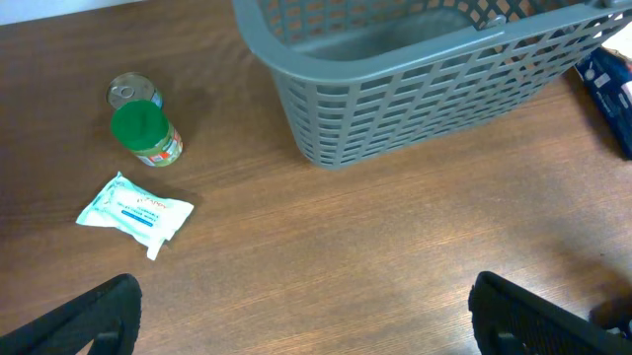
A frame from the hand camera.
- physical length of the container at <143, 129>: 9.6 cm
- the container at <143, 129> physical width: 6.1 cm
